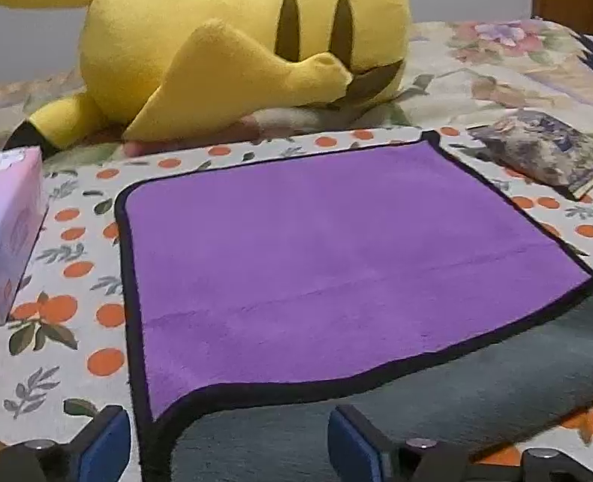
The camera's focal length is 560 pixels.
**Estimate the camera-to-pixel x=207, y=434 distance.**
19.3 cm

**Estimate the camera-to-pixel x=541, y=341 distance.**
27.1 cm

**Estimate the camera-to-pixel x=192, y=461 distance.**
18.4 cm

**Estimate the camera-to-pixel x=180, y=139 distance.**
56.6 cm

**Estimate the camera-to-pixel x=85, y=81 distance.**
57.6 cm

